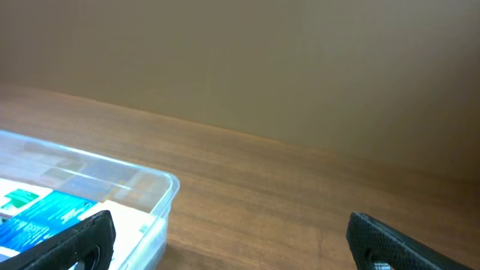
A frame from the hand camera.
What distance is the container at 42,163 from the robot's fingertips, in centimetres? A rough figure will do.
33 centimetres

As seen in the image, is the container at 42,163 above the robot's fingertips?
yes

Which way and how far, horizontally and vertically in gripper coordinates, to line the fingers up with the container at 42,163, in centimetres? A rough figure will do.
left by 25 centimetres, then down by 9 centimetres

